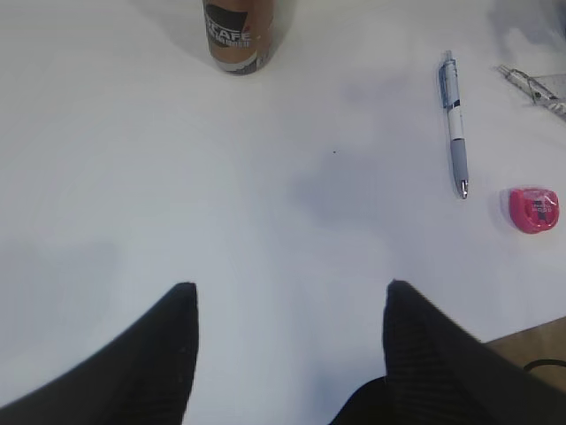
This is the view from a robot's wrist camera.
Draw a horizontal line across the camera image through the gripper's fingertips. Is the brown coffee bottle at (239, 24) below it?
no

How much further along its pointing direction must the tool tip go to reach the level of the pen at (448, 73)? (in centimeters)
33.5 cm

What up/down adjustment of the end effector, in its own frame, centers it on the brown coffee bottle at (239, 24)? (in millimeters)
77 mm up

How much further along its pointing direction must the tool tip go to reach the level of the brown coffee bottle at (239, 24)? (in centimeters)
26.4 cm

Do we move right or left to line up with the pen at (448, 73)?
right

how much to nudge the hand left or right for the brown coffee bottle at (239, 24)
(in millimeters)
38 mm to the left

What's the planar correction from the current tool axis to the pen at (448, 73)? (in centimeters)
15.4 cm to the right, 3.4 cm up

